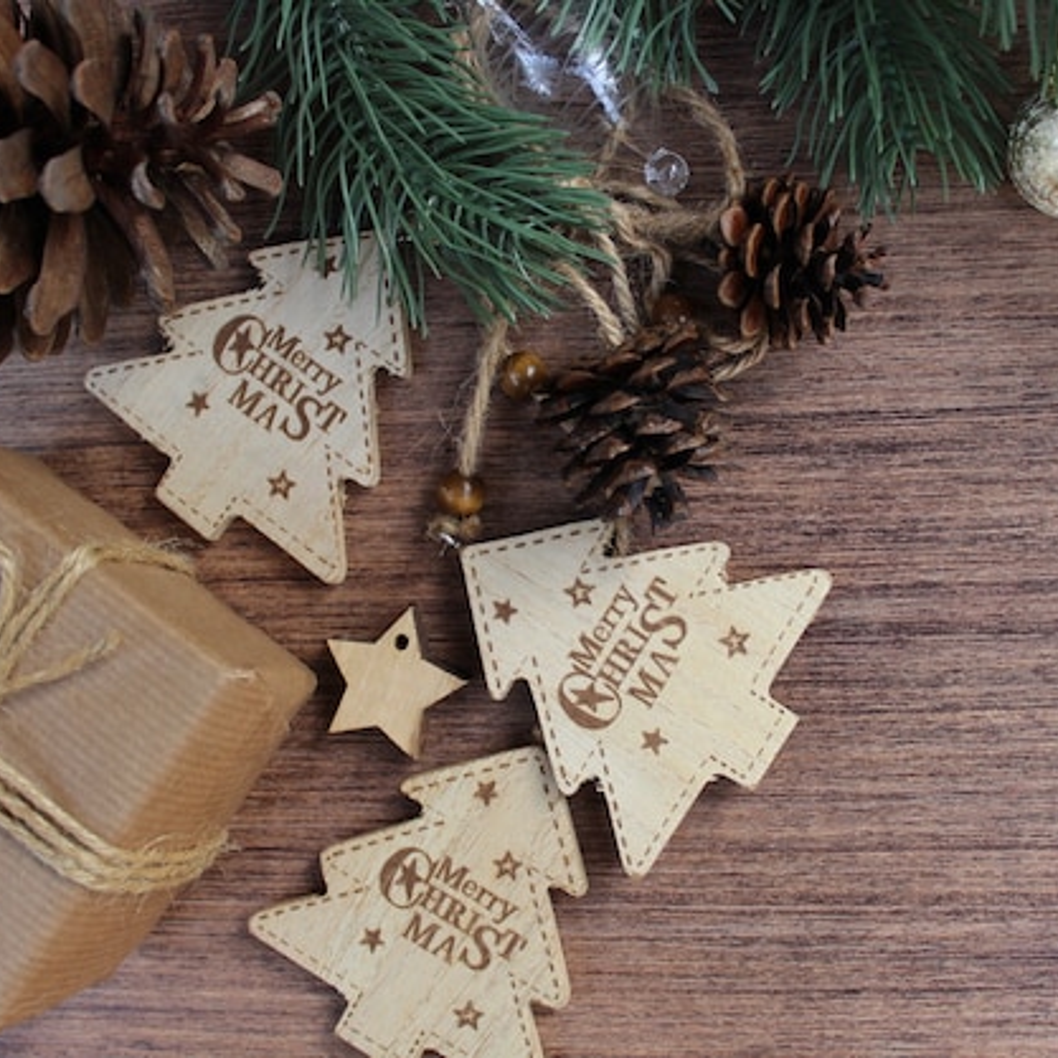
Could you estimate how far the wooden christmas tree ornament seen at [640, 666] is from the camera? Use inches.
16.2 inches
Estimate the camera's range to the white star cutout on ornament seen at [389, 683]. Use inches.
16.4 inches
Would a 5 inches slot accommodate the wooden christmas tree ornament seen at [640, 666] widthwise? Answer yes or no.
yes
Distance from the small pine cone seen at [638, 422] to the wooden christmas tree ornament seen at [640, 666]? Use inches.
2.2 inches
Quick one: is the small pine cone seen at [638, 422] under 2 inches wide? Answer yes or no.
yes
